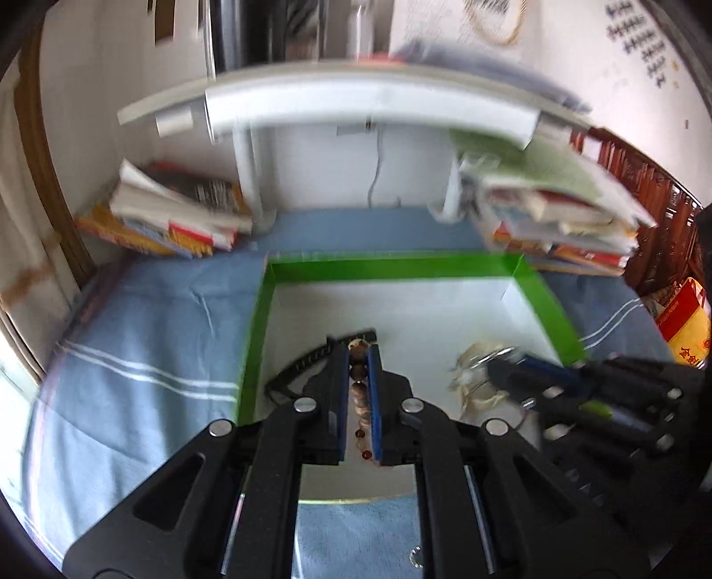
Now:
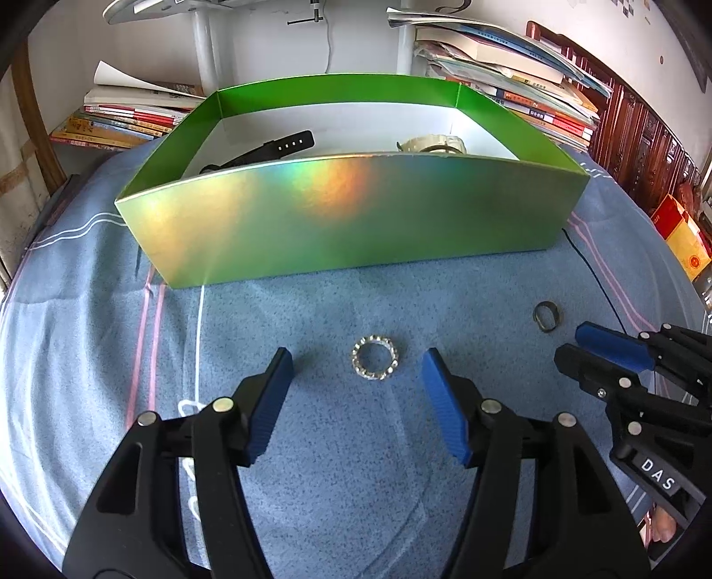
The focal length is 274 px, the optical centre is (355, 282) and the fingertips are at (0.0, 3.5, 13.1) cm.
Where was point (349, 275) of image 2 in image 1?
[410, 502]
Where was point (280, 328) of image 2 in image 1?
[361, 539]
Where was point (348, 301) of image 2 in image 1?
[409, 521]
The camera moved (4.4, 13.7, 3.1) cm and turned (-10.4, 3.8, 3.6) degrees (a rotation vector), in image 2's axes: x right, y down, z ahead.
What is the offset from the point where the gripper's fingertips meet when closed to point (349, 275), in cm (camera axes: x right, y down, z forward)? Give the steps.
Same point in image 1: (410, 502)
Lens distortion: too large to triangulate
Depth ≈ 15.7 cm
Right of the camera = (x − centre x) × depth / focal length = (349 − 355) × 15.7 / 274 = -0.3 cm
Down from the camera = (y − centre y) × depth / focal length = (275 − 282) × 15.7 / 274 = -0.4 cm
From the fingertips = (right, down, depth) − fingertips = (-0.3, -0.4, 15.7) − (0.0, 3.5, 13.1) = (-0.3, -3.9, 2.6) cm
Is that point where the fingertips would close? no
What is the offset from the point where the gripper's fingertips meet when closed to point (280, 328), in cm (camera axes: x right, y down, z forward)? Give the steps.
Same point in image 1: (361, 539)
Lens distortion: too large to triangulate
Depth ≈ 13.5 cm
Right of the camera ≈ -3.8 cm
Down from the camera ≈ 2.4 cm
From the fingertips = (right, down, depth) − fingertips = (-3.8, 2.4, 13.5) − (0.0, 3.5, 13.1) = (-3.8, -1.1, 0.4) cm
Is that point where the fingertips would close? maybe
